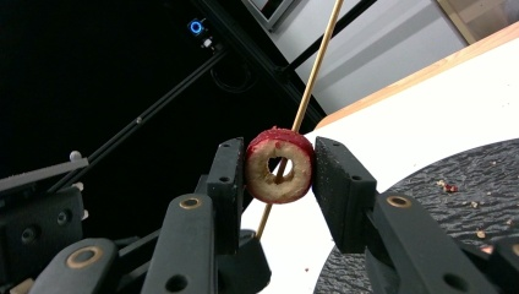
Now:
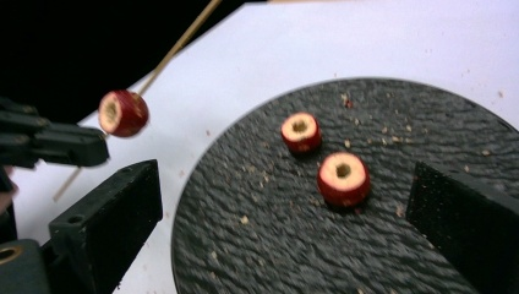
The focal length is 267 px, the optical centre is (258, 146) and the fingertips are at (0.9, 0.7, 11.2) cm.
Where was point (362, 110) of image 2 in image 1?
[473, 189]
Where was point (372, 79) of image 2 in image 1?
[461, 153]
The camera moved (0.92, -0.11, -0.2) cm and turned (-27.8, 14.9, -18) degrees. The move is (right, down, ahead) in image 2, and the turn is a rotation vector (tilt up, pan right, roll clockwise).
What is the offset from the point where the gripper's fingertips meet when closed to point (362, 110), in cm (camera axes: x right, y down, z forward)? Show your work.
Same point in image 1: (473, 189)
Lens distortion: small
Without the rotation = (473, 189) rotated by (27.8, -14.9, 18) degrees = (375, 107)
Shift in x = 375 − 362 = 13 px
Pixels from centre = 375 − 258 = 117 px
Depth = (focal length × move right − pixels from centre × move ahead) / shift = (267 × 0.92 − 117 × (-0.2)) / 13 = (245.64 − (-23.4)) / 13 = 269.04 / 13 = 20.7 cm
Right of the camera = (x − centre x) × depth / focal length = (362 − 258) × 20.7 / 267 = 8.1 cm
Down from the camera = (y − centre y) × depth / focal length = (110 − 146) × 20.7 / 267 = -2.8 cm
From the fingertips = (right, down, depth) − fingertips = (8.1, -2.8, 20.7) − (0.9, 0.7, 11.2) = (7.2, -3.5, 9.5) cm
Between the fingers? no
